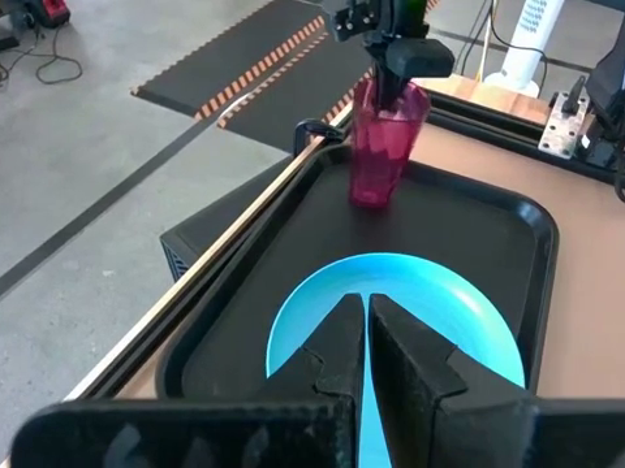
For the point at x=202, y=125 and the tray floor at x=374, y=232, which is farther from the camera?
The point at x=202, y=125 is the farther one.

How far does the point at x=392, y=30 lie from the point of view of this shot?
0.425 meters or so.

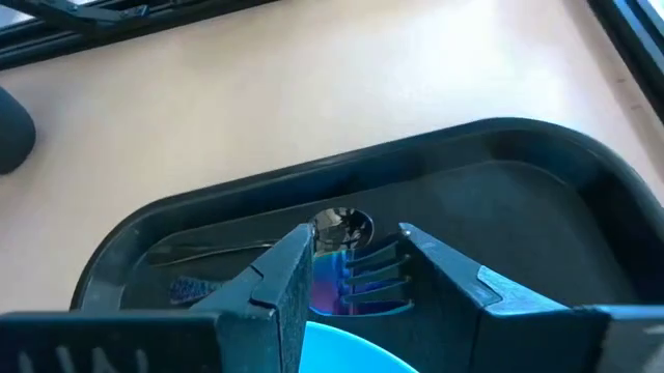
For the point at x=175, y=36 and the spoon at x=341, y=225, which is farther from the camera?
The point at x=175, y=36 is the farther one.

How far does the point at x=573, y=82 lie from the point of view of this shot?
0.269 meters or so.

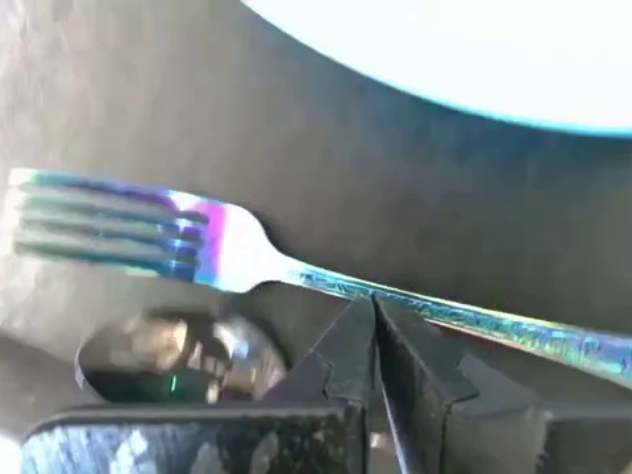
How far does the point at x=524, y=311 lie from the point of view of this shot?
0.104 meters or so.

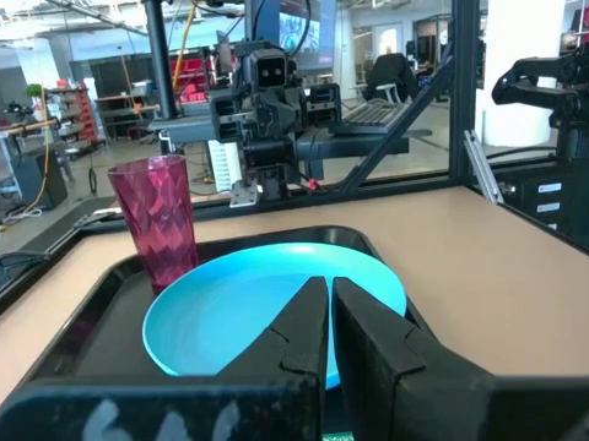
How far does the plate at x=265, y=301 lie from the point of view of this shot?
0.425 meters or so.

